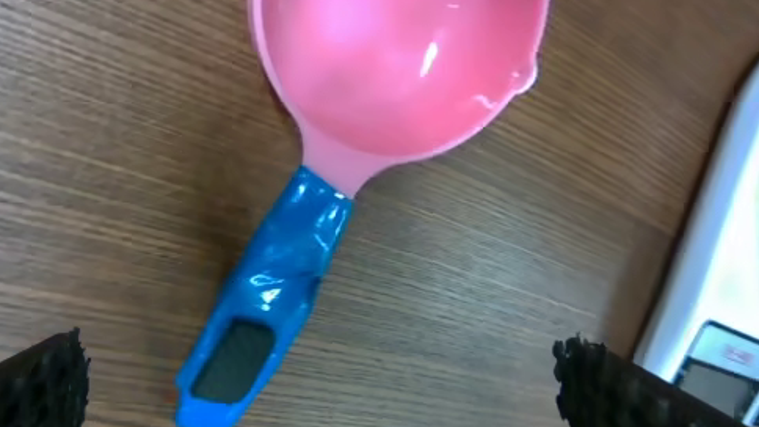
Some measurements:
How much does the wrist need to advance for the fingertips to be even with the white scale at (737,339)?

9.3cm.

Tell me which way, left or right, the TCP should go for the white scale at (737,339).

Right.

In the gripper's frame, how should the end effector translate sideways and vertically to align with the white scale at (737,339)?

Right by 17.2cm, then down by 8.1cm.

